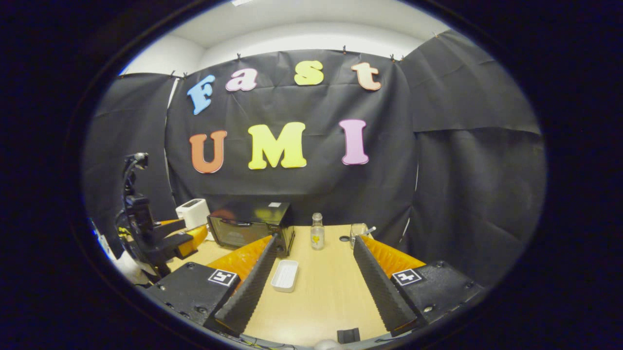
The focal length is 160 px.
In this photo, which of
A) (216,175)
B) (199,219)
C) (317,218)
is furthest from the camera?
(216,175)

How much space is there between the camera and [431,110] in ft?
1.965

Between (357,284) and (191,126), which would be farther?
(191,126)

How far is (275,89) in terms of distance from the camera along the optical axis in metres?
0.821

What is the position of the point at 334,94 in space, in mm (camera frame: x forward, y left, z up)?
(818, -139, 589)

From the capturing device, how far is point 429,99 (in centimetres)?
59.0

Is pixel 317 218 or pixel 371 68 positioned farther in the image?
pixel 371 68

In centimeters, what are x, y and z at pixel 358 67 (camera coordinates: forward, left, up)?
(76.5, -32.3, 87.2)

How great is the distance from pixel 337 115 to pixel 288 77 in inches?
17.72

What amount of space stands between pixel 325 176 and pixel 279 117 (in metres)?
0.490

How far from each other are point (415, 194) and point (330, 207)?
57.2 cm

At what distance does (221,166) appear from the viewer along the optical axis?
88.9cm

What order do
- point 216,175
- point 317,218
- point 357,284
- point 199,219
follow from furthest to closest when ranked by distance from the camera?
1. point 216,175
2. point 199,219
3. point 317,218
4. point 357,284

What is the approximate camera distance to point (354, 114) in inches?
32.70

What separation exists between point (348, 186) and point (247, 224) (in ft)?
1.984

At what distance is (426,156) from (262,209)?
37.18 inches

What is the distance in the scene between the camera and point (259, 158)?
2.927ft

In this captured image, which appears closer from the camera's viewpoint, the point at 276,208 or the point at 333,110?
the point at 276,208

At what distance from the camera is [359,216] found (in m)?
0.922

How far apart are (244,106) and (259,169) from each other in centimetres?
48.3

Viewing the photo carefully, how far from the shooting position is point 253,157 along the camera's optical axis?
892 millimetres

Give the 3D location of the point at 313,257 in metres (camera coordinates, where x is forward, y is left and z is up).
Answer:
(0.562, -0.007, -0.362)

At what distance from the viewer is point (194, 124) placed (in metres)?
0.819
